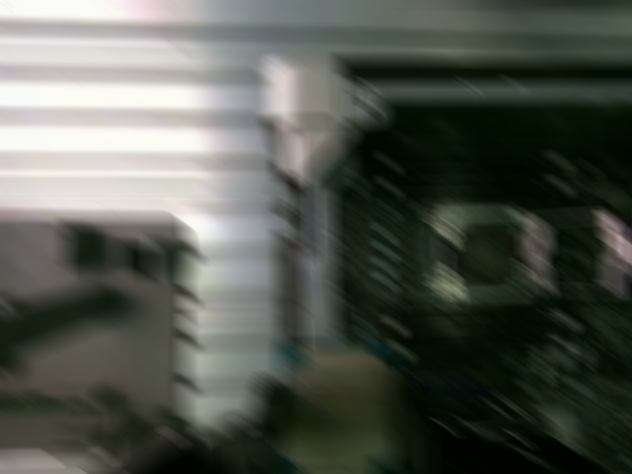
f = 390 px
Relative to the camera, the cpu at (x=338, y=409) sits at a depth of 0.148 metres.
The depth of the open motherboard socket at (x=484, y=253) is 0.341 metres.
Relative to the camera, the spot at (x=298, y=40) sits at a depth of 0.357 metres.
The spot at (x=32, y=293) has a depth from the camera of 0.338 metres.
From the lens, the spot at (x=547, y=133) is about 0.293 metres away.
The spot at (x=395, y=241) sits 0.338 metres from the camera.
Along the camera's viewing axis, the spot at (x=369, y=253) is 0.338 metres out.
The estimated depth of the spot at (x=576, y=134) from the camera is 0.300 metres.
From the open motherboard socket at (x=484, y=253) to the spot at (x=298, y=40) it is 0.254 metres.
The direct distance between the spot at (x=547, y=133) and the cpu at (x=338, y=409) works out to 0.265 metres.
